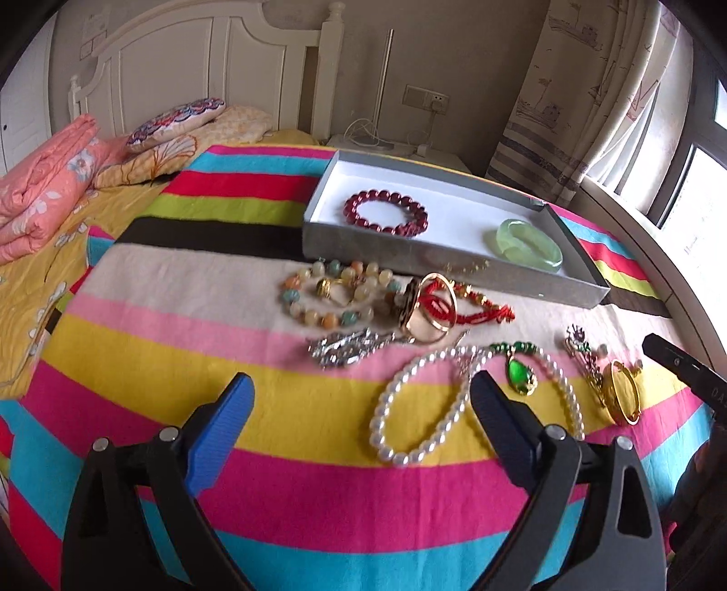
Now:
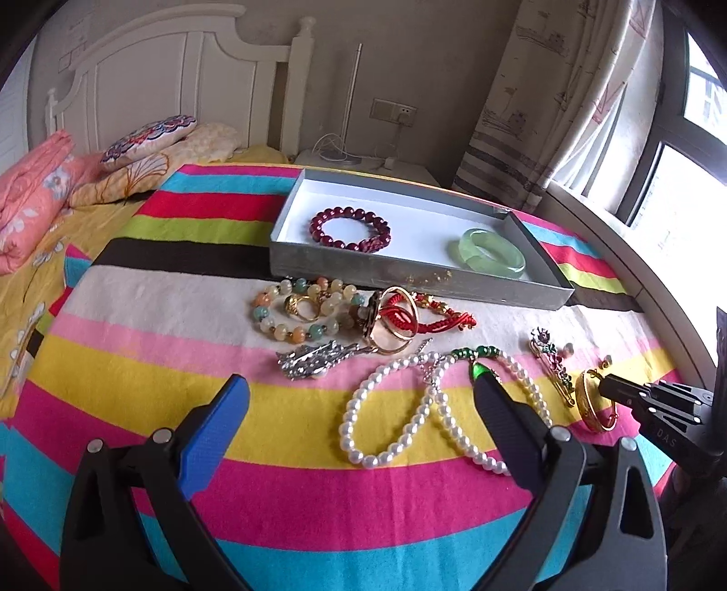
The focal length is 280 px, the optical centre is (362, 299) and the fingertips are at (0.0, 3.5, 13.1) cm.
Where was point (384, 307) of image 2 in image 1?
[422, 294]
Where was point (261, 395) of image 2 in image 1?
[287, 384]
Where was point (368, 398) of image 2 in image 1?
[402, 392]
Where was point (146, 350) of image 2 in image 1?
[167, 333]
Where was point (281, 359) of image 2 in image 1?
[311, 346]
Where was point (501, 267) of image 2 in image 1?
[538, 260]
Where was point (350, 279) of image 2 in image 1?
[386, 264]
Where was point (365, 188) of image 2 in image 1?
[401, 172]
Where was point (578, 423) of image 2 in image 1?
[613, 426]
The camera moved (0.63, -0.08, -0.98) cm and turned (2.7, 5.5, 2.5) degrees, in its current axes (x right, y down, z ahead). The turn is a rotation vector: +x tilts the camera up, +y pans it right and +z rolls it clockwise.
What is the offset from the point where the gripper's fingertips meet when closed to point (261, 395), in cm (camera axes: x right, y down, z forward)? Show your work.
In image 1: (287, 384)
Lens distortion: too large to triangulate
Depth: about 13.7 cm
Right of the camera: about -5.4 cm
Down from the camera: about 5.2 cm
From the fingertips = (right, down, depth) - fingertips = (-5.4, 5.2, 13.7) - (0.0, 3.5, 13.1) = (-5.4, 1.7, 0.6) cm
If I closed now, would that point be between the fingertips? no
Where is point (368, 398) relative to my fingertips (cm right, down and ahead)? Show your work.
In image 1: (402, 392)
Lens distortion: too large to triangulate
Depth: about 14.8 cm
Right of the camera: about 0.4 cm
Down from the camera: about 5.5 cm
From the fingertips = (right, down, depth) - fingertips = (0.4, 5.5, 14.8) - (0.0, 3.5, 13.1) = (0.4, 2.0, 1.7) cm
If I closed now, would that point be between the fingertips? no
